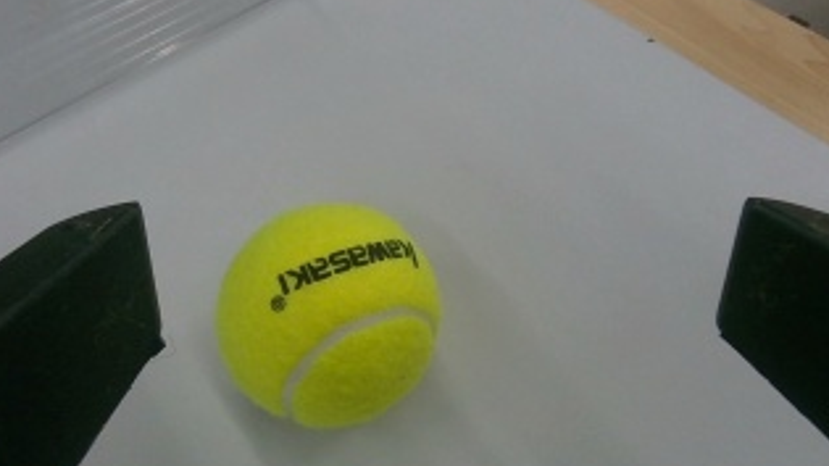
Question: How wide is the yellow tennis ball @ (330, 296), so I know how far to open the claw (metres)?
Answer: Maybe 0.060 metres.

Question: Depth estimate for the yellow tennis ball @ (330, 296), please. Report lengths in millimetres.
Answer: 147 millimetres or so.

